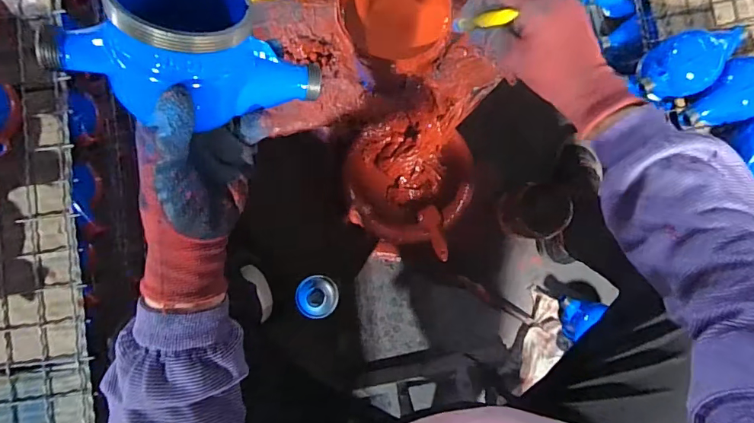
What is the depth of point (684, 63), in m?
0.606
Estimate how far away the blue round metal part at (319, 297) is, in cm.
68.1
